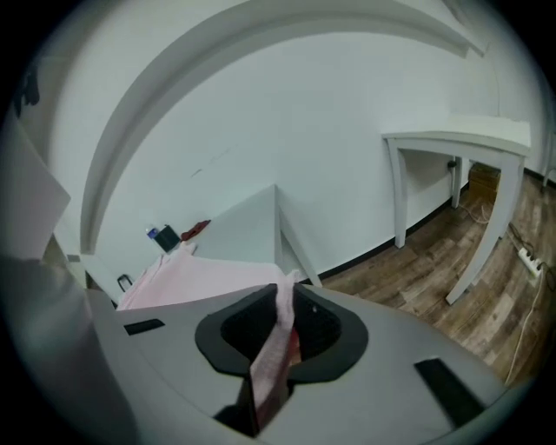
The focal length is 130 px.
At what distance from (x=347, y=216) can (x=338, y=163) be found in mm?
286

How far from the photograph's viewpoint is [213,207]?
604 millimetres

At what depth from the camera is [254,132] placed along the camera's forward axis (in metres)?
0.464

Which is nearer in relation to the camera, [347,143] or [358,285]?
[347,143]

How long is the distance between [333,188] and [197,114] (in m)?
0.688

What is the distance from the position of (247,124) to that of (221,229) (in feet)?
1.383

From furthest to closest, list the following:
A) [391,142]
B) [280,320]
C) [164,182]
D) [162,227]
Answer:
[162,227]
[164,182]
[391,142]
[280,320]

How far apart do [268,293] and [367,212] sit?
2.461 feet

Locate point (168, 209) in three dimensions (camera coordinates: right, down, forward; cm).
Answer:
(-62.2, -6.4, 59.2)

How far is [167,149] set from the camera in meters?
0.451

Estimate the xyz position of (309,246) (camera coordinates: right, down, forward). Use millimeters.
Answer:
(162, 143, 738)

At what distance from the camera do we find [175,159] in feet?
1.572

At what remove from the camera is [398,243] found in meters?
0.726

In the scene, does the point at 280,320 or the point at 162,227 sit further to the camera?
the point at 162,227

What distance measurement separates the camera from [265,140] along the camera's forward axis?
48.2 cm

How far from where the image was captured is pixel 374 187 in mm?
590

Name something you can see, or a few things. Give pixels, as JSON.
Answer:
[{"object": "pink cuff", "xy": [274, 348]}]

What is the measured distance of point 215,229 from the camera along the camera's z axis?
451mm
